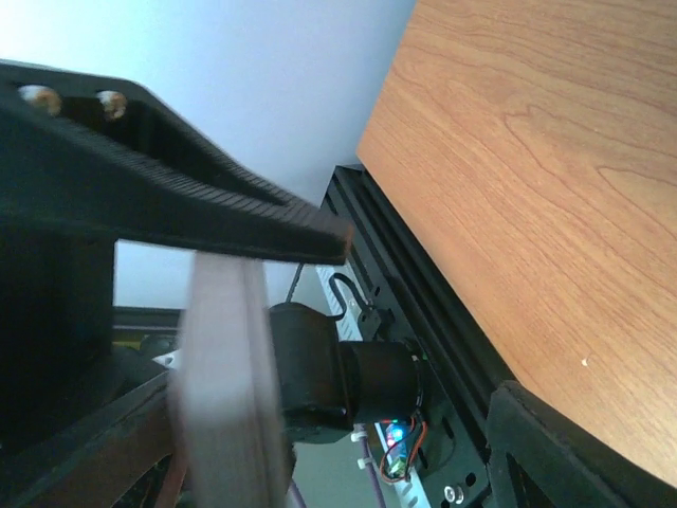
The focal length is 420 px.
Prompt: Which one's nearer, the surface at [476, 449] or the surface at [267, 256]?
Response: the surface at [267, 256]

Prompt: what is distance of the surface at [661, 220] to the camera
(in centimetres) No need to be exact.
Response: roughly 19 cm

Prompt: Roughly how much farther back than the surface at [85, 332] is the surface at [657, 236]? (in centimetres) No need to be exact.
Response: roughly 6 cm

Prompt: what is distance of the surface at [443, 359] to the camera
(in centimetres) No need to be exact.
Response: roughly 31 cm

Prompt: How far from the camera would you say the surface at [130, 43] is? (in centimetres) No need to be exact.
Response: roughly 40 cm

